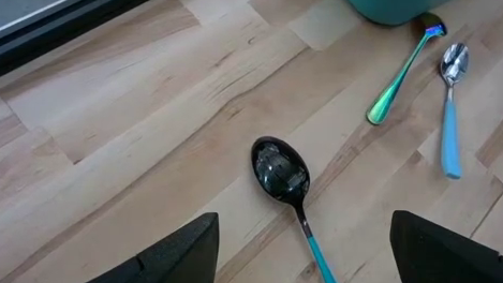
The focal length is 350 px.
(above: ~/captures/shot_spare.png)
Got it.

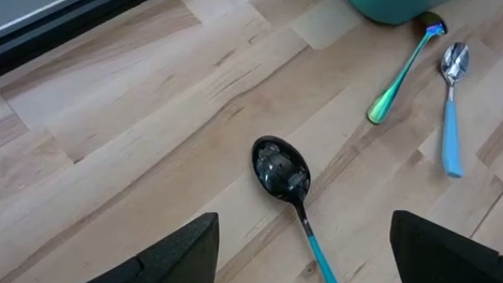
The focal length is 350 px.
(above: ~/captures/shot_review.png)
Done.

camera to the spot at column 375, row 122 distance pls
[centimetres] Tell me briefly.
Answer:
Maybe 31.6cm.
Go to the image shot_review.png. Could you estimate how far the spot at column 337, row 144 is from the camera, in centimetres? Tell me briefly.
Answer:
30.6cm or so.
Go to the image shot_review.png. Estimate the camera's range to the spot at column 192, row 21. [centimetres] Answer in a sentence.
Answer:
Its depth is about 33.6cm.
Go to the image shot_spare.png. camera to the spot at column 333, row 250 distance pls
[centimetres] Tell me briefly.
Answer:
Looks like 26.8cm.
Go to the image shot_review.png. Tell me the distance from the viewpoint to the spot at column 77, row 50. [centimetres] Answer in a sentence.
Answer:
It's roughly 30.8cm from the lens.
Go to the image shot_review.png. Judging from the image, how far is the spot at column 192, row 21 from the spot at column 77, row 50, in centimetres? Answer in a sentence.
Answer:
It's about 10.3cm.
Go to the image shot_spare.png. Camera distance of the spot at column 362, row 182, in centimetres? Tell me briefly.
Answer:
Approximately 29.4cm.
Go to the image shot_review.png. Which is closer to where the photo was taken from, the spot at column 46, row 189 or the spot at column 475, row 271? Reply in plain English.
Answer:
The spot at column 475, row 271, by the look of it.
